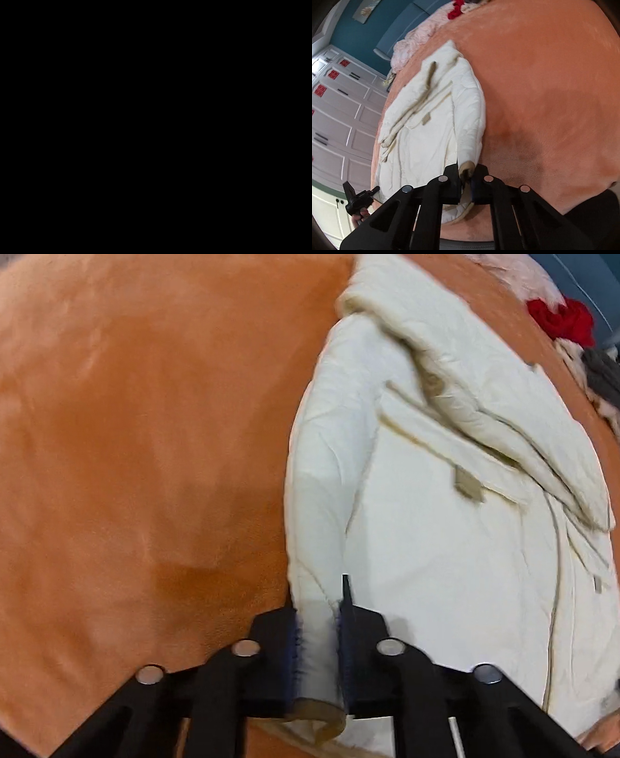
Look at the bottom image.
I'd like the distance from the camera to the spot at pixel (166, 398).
15.4 cm
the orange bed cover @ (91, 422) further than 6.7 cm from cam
Yep
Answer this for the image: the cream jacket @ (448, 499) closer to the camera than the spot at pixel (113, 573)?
Nope
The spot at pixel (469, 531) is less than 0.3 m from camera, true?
Yep
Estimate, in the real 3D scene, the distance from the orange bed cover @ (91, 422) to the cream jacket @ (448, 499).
21.5 cm
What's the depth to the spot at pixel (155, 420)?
14.8 cm
